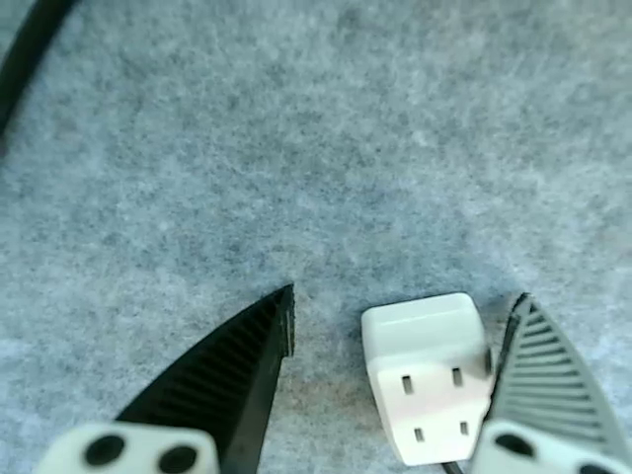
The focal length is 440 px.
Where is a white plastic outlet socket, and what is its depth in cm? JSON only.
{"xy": [427, 350], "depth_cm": 10.6}
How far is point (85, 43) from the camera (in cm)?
9.2
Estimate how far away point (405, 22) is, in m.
0.089
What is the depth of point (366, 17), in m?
0.089
